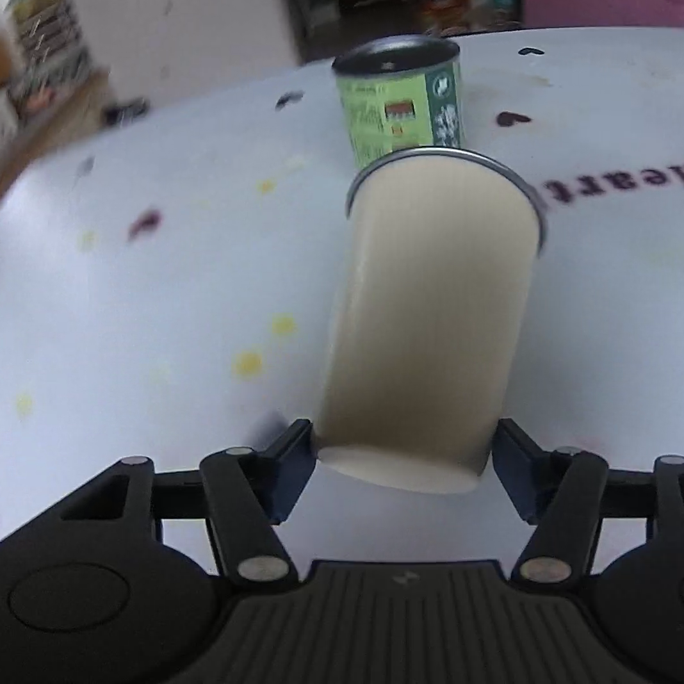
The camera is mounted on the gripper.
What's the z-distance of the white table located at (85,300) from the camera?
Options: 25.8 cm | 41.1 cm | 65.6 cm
25.8 cm
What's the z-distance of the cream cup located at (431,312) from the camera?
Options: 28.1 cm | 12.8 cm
12.8 cm
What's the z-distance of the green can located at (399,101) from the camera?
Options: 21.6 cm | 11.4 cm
21.6 cm
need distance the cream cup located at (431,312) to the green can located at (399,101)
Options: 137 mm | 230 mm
137 mm
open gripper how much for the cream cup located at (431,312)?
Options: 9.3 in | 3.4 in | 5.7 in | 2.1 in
2.1 in
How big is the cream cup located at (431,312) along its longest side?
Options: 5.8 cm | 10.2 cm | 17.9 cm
10.2 cm
